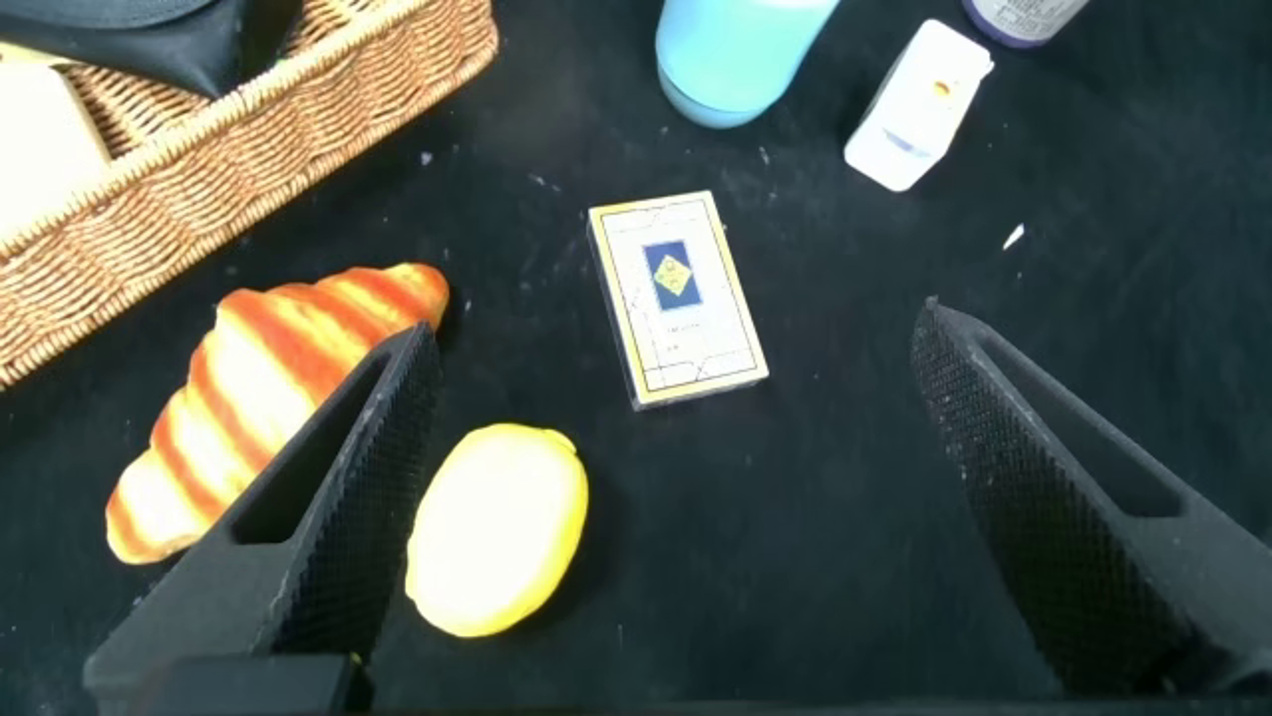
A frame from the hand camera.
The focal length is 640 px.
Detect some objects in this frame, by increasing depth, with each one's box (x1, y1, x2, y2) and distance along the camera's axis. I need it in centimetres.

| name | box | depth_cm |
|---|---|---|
| yellow lemon | [405, 424, 588, 636] | 21.9 |
| croissant | [105, 265, 449, 563] | 22.9 |
| wicker basket | [0, 0, 497, 390] | 24.5 |
| light blue bottle | [656, 0, 839, 129] | 30.0 |

